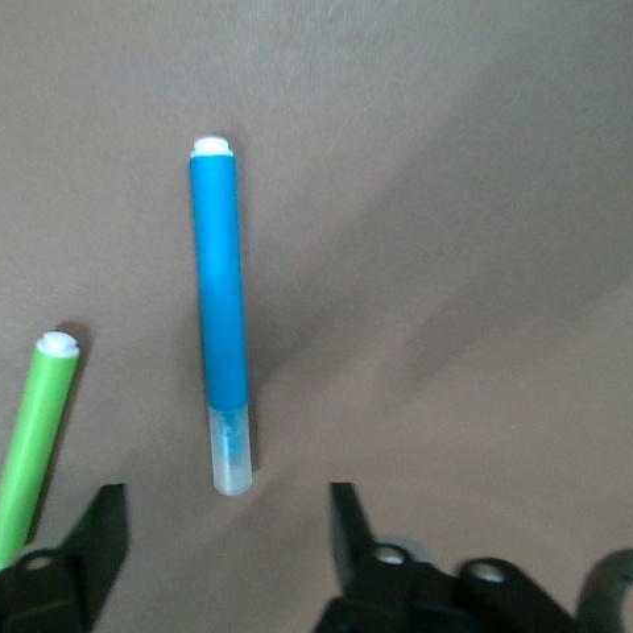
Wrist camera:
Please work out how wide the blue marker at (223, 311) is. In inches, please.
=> My estimate is 0.6 inches.
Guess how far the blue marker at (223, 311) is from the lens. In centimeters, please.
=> I'd estimate 18.2 centimeters.
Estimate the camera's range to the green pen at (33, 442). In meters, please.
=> Looks like 0.186 meters.
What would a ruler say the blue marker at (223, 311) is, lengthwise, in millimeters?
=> I'd put the blue marker at (223, 311) at 136 millimeters.
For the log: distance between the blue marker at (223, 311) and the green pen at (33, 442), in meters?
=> The distance is about 0.085 meters.
